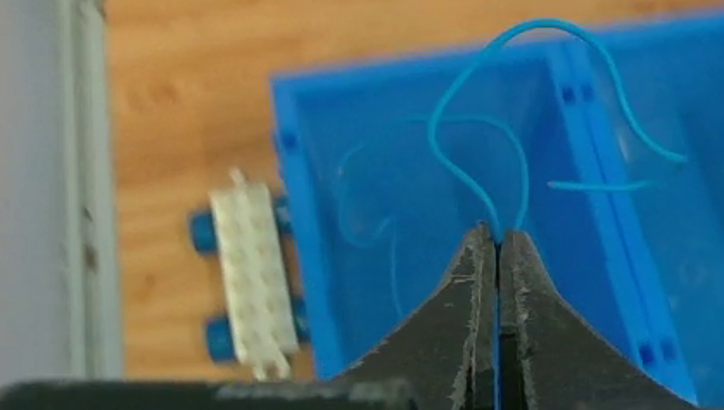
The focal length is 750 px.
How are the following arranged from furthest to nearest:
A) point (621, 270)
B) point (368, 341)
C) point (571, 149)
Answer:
1. point (368, 341)
2. point (571, 149)
3. point (621, 270)

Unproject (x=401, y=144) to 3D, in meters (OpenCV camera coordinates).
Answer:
(0.025, -0.036, 0.448)

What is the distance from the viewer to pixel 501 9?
0.517m

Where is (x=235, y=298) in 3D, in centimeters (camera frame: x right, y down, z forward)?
(-6.6, 5.0, 43.3)

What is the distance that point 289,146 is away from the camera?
14.64 inches

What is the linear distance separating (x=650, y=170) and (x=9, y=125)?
384 mm

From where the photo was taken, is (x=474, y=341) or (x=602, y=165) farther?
(x=602, y=165)

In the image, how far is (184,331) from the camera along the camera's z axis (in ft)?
1.504

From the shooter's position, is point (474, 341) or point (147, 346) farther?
point (147, 346)

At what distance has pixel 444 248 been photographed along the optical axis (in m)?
0.463

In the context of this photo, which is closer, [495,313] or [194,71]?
[495,313]

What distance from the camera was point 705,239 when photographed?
454 millimetres

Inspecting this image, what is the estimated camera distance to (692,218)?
458mm

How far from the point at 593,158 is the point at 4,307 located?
0.307 m

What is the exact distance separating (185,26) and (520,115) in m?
0.240

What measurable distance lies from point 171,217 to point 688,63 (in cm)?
32.3

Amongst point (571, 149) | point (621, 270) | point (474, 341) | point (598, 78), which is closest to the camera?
point (474, 341)

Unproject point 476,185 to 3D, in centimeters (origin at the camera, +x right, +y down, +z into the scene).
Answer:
(7.3, -1.2, 47.1)

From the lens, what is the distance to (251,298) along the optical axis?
43.3 centimetres

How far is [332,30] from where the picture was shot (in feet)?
1.696

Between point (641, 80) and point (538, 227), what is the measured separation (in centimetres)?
10.8

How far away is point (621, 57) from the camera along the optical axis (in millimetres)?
393

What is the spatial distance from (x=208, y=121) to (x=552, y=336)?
432mm
